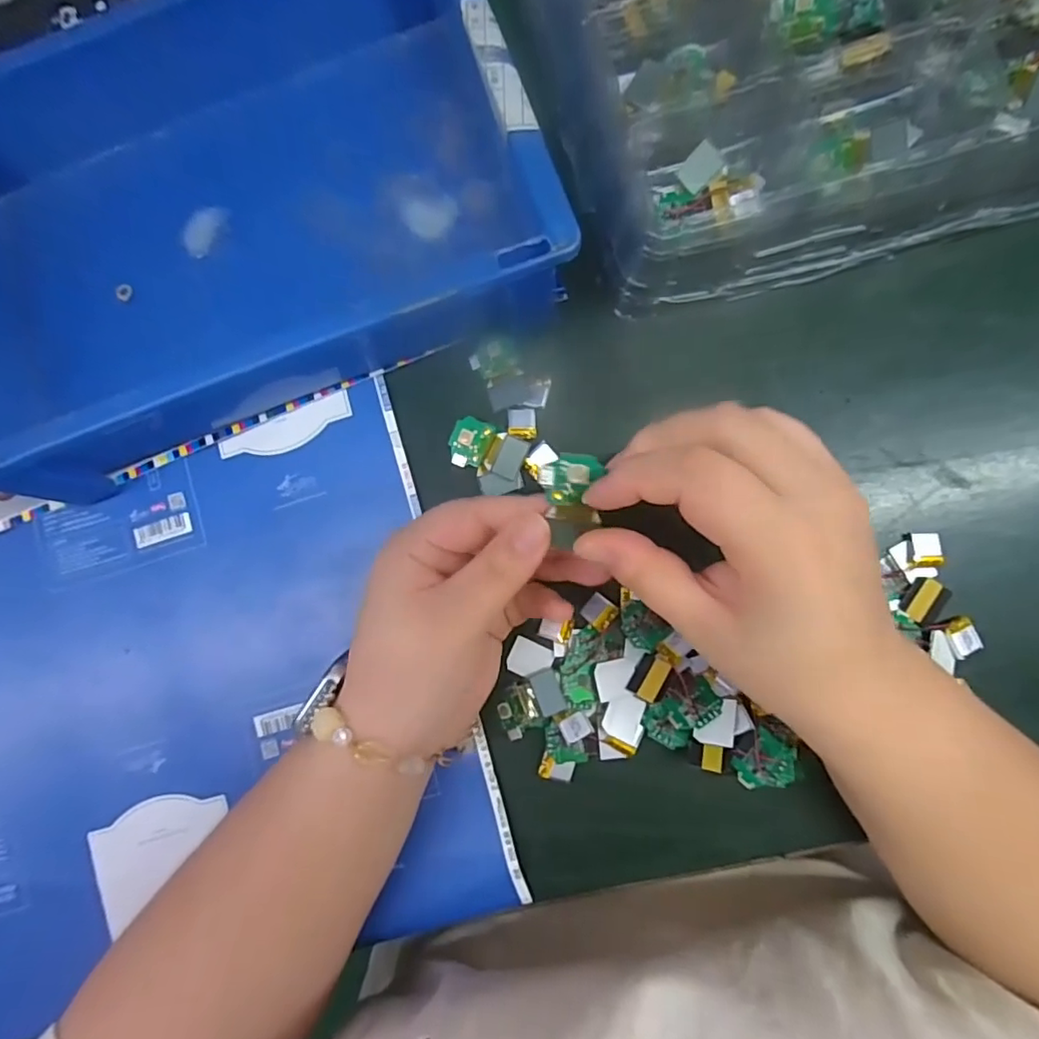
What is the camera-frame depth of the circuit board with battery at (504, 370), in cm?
30.5
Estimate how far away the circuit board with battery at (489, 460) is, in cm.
30.0
